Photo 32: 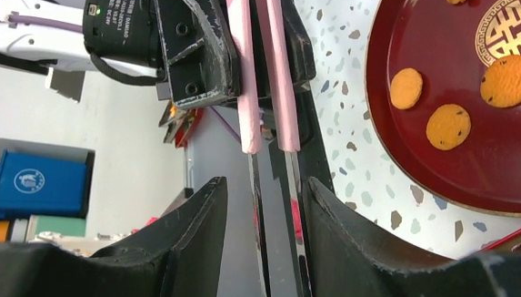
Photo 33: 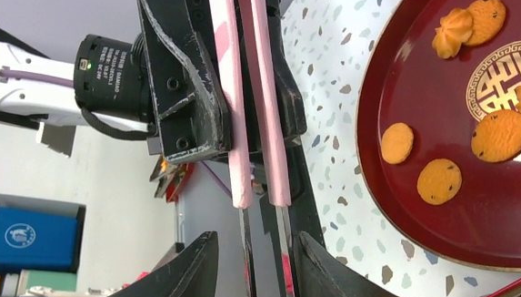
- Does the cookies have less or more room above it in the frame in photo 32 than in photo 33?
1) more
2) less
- 2
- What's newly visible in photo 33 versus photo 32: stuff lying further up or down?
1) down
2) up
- 2
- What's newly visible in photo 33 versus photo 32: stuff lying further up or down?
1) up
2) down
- 1
